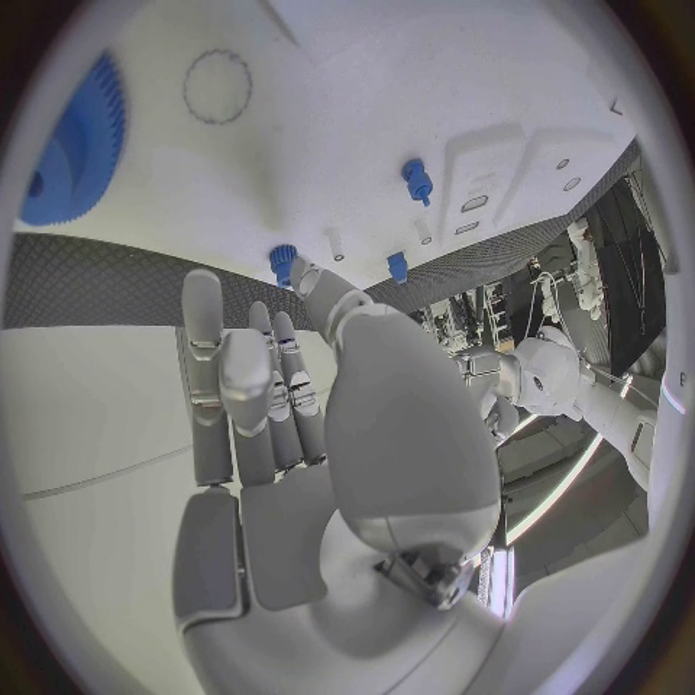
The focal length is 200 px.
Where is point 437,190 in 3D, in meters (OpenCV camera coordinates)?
(0.070, -0.090, 0.112)

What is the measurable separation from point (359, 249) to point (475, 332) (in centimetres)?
65.4

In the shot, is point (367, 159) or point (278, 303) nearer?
point (367, 159)

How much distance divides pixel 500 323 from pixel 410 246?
4.234 meters

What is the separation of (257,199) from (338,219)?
0.189 ft

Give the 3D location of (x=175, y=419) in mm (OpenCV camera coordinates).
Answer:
(-879, 307, 798)

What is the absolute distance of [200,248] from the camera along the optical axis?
0.101 meters

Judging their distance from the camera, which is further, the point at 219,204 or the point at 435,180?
the point at 435,180

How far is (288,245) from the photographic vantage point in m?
0.132

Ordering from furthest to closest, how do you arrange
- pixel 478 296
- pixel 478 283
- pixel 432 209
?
1. pixel 478 296
2. pixel 478 283
3. pixel 432 209

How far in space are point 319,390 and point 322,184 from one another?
3.915 feet

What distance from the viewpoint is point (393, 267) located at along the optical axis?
0.643ft

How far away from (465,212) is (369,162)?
0.329 feet

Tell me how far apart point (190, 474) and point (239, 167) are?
1227mm

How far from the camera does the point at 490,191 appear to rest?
4.17 inches

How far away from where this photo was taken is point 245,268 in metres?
0.142

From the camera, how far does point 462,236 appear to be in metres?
0.177

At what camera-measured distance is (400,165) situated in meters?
0.091

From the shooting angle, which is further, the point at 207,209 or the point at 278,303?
the point at 278,303

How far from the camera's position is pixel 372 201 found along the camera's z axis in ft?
0.380

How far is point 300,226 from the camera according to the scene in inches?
4.71

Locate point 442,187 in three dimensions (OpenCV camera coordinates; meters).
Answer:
(0.072, -0.091, 0.109)

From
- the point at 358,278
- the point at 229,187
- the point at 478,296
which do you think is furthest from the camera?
the point at 478,296
